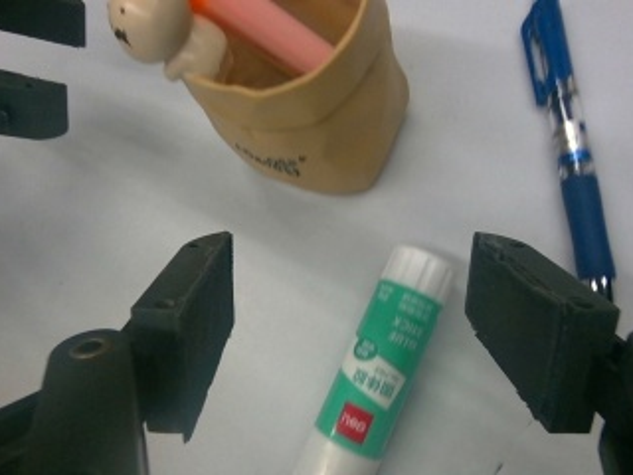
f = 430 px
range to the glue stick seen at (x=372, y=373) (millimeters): 141
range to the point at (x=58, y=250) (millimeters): 250
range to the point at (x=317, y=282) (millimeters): 186
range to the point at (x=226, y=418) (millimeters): 180
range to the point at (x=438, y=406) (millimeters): 154
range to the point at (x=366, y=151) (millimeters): 167
